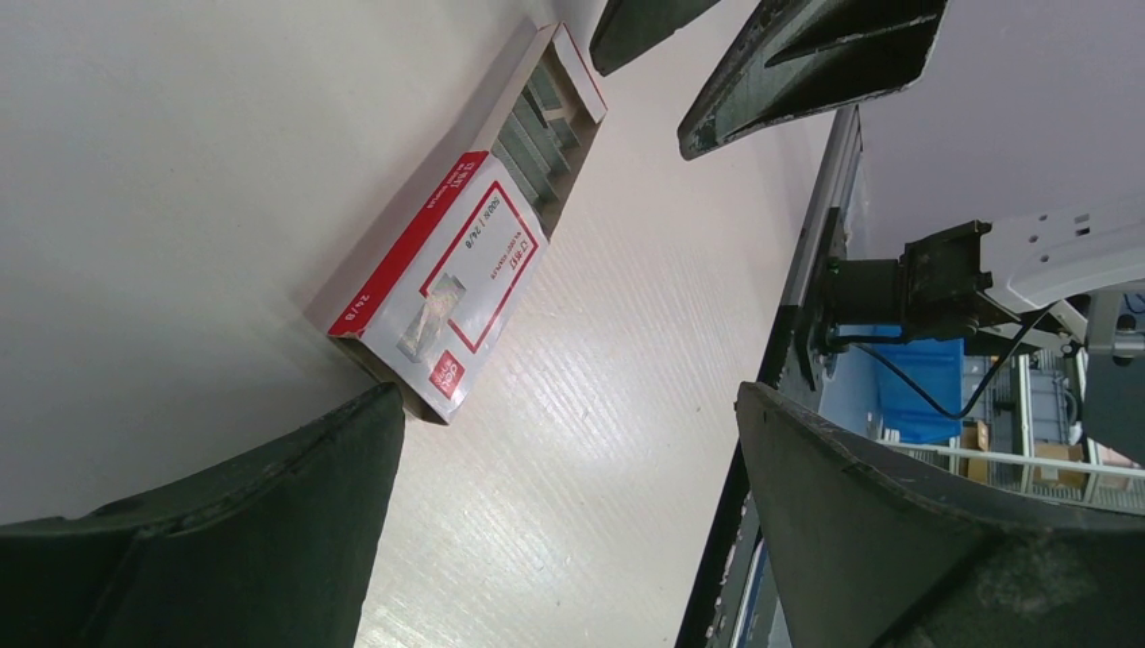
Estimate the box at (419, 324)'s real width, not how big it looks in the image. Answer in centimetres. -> A gripper closing on the box at (419, 324) needs an opening of about 3.9 cm.
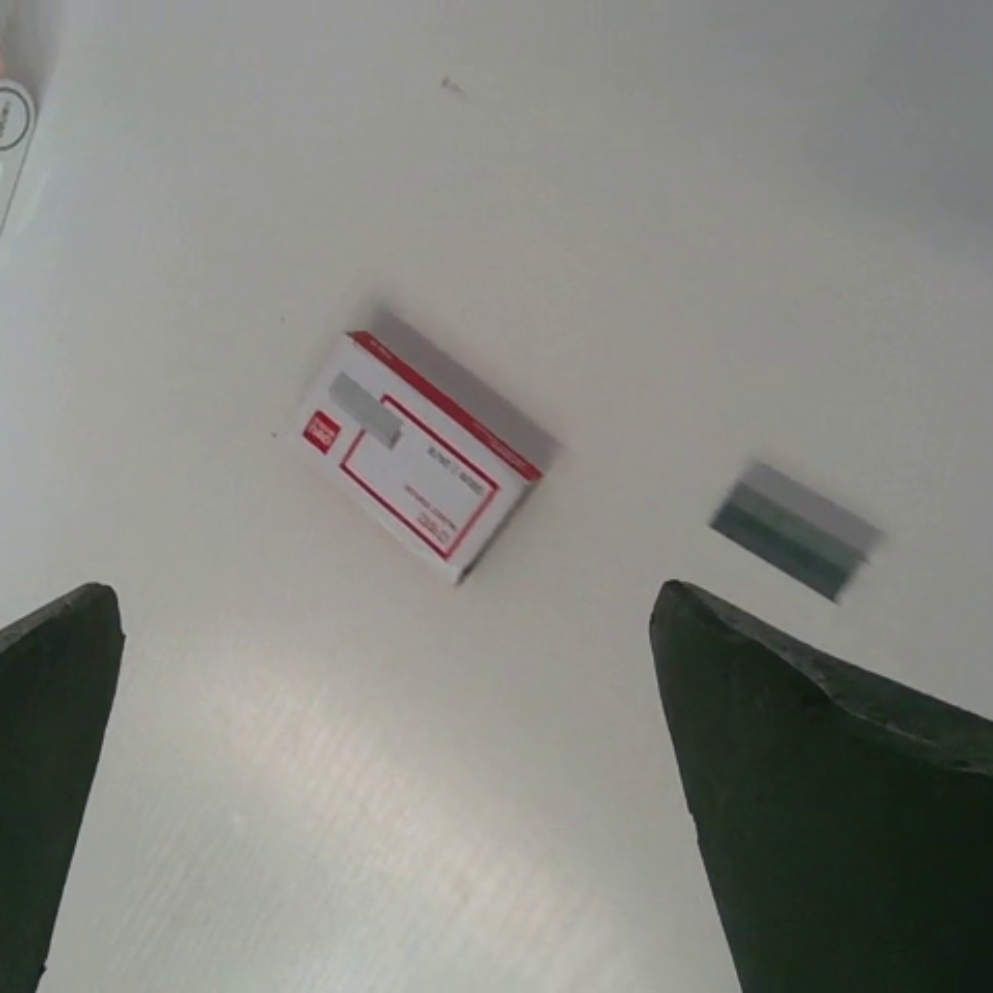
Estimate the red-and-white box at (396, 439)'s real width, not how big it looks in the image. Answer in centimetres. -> A gripper closing on the red-and-white box at (396, 439) needs an opening of about 4.8 cm.
